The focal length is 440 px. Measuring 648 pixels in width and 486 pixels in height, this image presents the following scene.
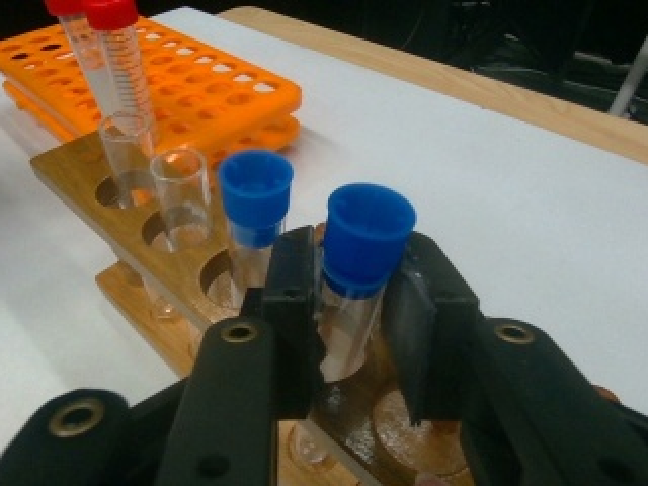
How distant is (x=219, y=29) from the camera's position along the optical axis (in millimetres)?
480

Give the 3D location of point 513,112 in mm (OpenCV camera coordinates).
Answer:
(166, -115, 391)

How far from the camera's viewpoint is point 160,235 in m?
0.141

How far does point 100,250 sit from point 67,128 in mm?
88

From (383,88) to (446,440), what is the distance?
13.75 inches

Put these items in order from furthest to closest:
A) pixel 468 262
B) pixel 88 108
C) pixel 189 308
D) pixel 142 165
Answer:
pixel 88 108, pixel 468 262, pixel 142 165, pixel 189 308

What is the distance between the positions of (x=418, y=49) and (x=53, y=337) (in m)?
1.501

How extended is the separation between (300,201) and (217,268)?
15.2cm

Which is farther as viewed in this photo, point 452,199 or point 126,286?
point 452,199

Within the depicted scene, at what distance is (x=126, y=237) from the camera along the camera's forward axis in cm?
13.3

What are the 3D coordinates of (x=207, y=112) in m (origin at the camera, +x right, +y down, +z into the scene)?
(-0.072, -0.080, 0.267)

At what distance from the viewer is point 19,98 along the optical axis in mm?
333

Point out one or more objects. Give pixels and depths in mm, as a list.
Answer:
- wooden rack (82,175): 155 mm

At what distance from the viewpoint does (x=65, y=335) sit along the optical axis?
0.206m

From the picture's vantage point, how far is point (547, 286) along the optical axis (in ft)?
0.756

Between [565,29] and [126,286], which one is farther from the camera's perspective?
[565,29]

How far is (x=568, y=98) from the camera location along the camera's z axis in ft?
5.344

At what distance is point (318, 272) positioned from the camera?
82 mm
